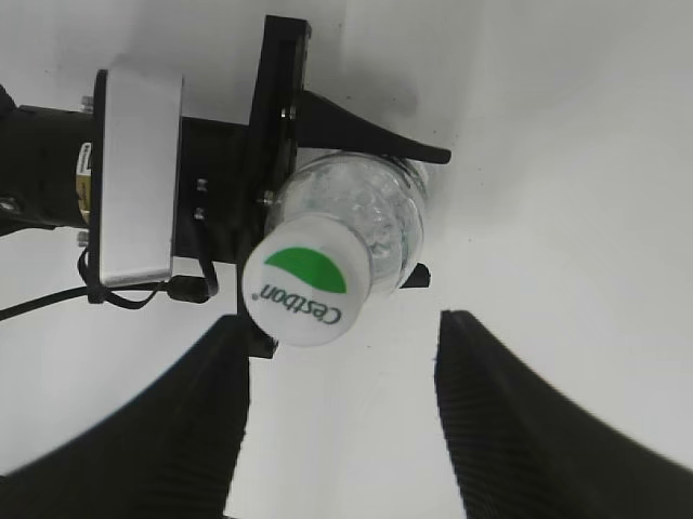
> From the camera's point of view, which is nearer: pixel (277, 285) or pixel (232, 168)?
pixel (277, 285)
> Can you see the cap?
Yes
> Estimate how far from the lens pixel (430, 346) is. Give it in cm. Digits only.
31.7
